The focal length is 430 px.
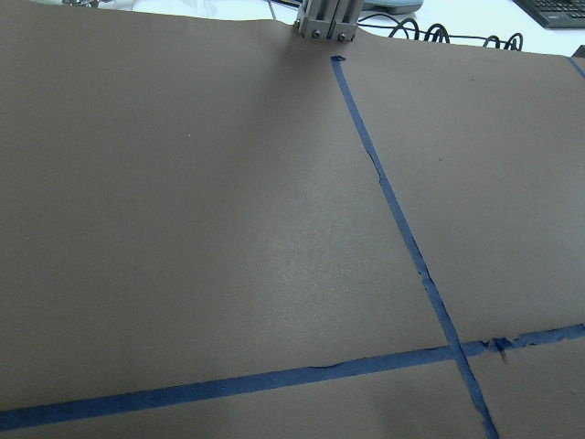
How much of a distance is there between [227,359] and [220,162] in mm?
167

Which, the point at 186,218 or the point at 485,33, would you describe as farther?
the point at 485,33

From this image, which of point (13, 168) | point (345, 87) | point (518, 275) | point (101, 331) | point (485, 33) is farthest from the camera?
point (485, 33)

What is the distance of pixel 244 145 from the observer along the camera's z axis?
37.7 cm

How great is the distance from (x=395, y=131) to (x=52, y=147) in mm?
313

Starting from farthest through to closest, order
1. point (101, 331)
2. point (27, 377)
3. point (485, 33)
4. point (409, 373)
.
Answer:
point (485, 33)
point (409, 373)
point (101, 331)
point (27, 377)

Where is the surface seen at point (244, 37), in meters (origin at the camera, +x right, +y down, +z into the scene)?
(-0.054, -0.206, 0.474)

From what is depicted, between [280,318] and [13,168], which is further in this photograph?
[13,168]

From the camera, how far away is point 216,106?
0.399 meters

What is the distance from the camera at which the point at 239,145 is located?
37.6cm

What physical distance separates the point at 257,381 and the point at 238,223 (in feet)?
0.390

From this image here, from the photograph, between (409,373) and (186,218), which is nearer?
(409,373)

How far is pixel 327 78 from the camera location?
466mm

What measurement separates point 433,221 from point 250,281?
0.577 feet

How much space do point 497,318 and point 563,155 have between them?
0.263 meters

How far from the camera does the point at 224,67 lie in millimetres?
436

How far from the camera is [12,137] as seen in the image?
12.87 inches

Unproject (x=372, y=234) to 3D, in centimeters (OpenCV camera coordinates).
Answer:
(6.5, 1.0, 35.0)

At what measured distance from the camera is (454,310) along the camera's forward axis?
0.324 meters

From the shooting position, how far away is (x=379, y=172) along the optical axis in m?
0.396

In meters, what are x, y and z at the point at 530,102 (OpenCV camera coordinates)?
(0.299, -0.150, 0.533)

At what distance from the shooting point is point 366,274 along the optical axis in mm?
325
